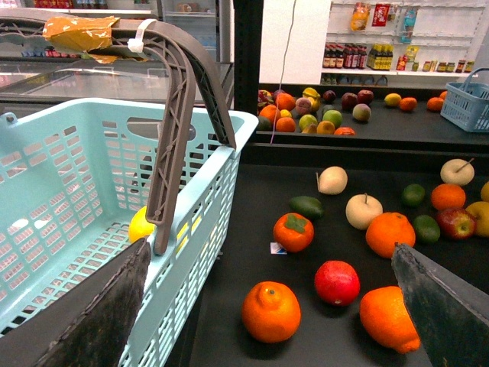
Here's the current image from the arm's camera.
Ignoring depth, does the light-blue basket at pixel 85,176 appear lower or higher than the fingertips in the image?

In the image, the light-blue basket at pixel 85,176 appears higher than the fingertips.

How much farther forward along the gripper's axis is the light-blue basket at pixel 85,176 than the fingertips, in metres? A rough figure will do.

I'd say 0.33 metres.

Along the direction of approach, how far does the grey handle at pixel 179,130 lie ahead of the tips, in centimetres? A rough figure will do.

About 9 centimetres, forward only.

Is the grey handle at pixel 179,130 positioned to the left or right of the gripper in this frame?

Easy: left.

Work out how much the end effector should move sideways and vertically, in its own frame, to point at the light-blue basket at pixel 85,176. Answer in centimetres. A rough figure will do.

The in-plane displacement from the gripper axis to the light-blue basket at pixel 85,176 amounts to 25 centimetres left and 15 centimetres down.

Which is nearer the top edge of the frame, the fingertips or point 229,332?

The fingertips are nearer the top of the frame than point 229,332.

